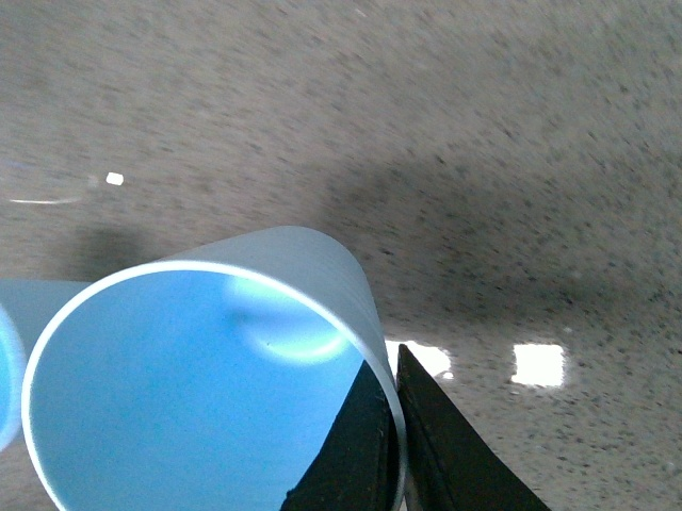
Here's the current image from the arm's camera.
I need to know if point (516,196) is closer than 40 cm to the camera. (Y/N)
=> Y
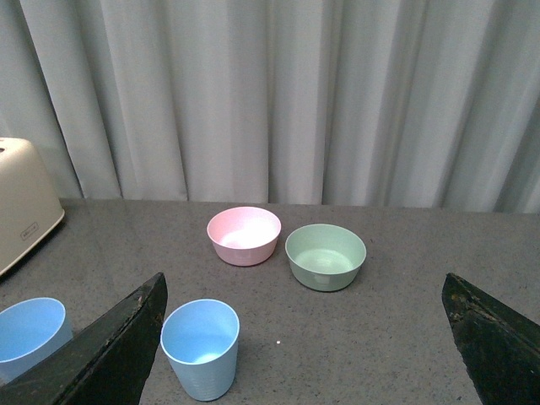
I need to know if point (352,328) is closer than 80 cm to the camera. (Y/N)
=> Y
